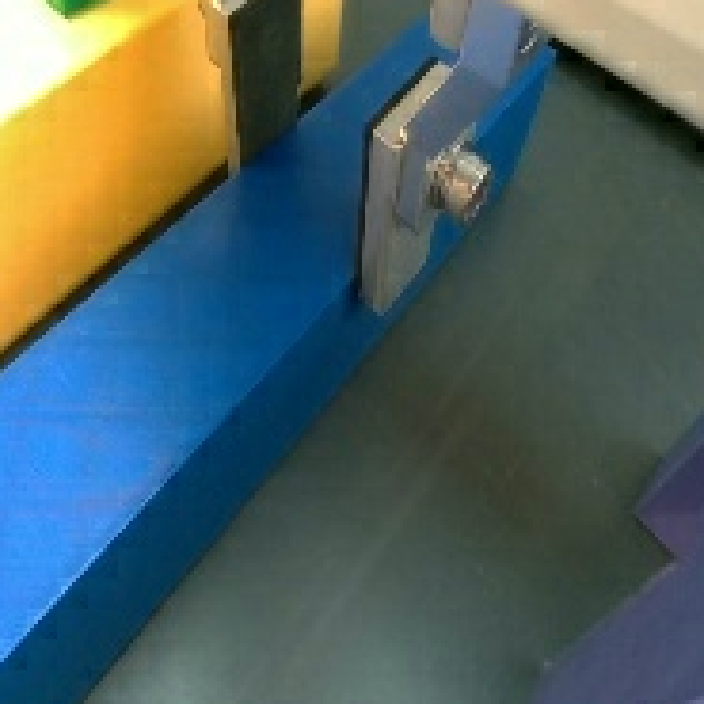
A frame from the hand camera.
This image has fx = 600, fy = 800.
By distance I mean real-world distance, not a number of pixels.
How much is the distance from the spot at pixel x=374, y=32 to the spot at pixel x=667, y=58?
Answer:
8.0 inches.
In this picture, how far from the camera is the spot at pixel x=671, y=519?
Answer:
6.1 inches.
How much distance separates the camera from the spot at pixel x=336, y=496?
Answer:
6.1 inches.
